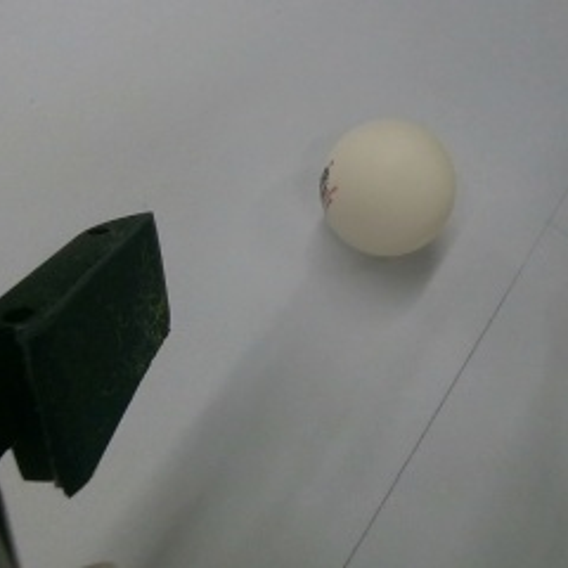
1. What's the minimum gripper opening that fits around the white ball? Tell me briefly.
About 37 millimeters, judging by the image.
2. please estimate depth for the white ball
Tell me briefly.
Close to 136 millimeters.
